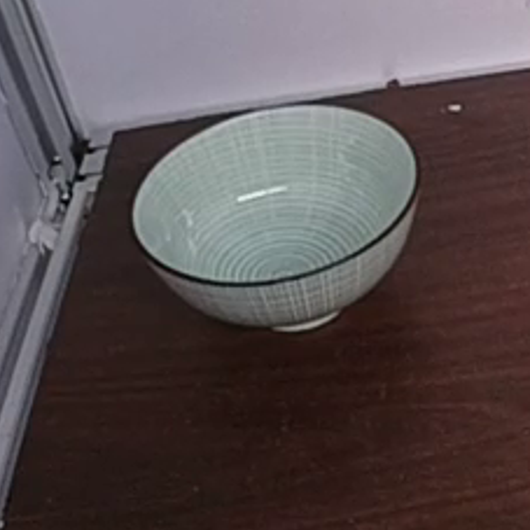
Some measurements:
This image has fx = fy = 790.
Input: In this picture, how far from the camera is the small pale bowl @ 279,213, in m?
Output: Somewhere near 0.332 m.
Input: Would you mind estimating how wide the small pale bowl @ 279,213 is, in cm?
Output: About 10.6 cm, judging by the image.
